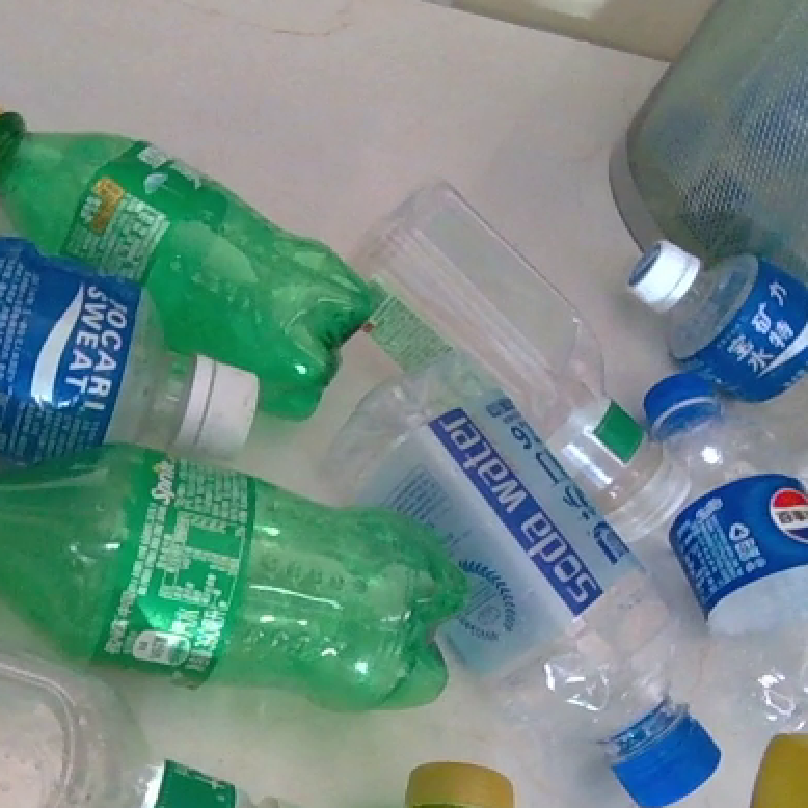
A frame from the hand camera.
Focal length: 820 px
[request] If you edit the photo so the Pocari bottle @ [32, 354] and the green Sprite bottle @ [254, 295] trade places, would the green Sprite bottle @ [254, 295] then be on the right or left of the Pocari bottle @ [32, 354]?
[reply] Left
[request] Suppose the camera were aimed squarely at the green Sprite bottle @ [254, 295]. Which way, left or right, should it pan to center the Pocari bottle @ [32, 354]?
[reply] Left
